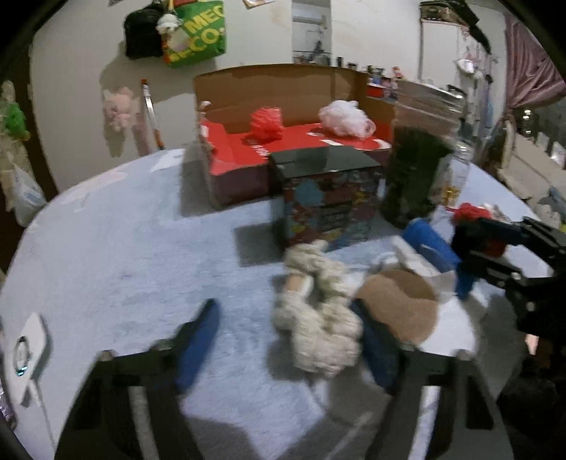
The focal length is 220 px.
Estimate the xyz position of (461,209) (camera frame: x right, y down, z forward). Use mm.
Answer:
(182, -37, 165)

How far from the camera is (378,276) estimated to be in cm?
11.2

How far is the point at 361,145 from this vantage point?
320 mm

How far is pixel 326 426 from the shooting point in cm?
7.5

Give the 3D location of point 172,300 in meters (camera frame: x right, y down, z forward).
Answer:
(-0.073, 0.037, 0.127)

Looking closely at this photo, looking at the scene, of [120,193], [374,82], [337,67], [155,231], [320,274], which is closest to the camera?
[320,274]

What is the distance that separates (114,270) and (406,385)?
0.678 ft

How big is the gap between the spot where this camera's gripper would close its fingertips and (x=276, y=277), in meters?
0.018

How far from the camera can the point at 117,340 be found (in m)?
0.101

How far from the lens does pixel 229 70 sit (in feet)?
0.946

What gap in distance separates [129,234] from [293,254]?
166 mm

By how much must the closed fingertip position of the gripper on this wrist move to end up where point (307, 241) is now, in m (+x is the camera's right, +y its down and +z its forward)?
(0.016, -0.037, 0.014)

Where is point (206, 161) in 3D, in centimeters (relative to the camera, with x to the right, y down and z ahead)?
(-6.5, -7.0, 16.4)

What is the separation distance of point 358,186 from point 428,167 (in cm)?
6.8

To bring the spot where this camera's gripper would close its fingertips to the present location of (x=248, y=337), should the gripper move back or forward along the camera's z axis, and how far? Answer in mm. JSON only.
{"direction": "back", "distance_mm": 19}

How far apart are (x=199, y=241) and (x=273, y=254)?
0.063 meters

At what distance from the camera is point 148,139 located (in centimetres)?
99.7

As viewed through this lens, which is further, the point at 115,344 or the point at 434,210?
the point at 434,210

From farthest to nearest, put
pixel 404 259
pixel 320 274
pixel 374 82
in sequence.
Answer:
pixel 374 82
pixel 404 259
pixel 320 274

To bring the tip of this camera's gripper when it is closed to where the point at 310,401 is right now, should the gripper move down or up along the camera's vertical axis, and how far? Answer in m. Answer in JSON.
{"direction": "down", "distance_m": 0.042}

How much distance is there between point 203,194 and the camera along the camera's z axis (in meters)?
0.217

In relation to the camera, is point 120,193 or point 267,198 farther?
point 120,193

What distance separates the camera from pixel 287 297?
11.2 cm

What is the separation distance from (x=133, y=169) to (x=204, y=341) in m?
0.362

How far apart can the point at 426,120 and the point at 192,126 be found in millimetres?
1337

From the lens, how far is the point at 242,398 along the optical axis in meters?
0.087
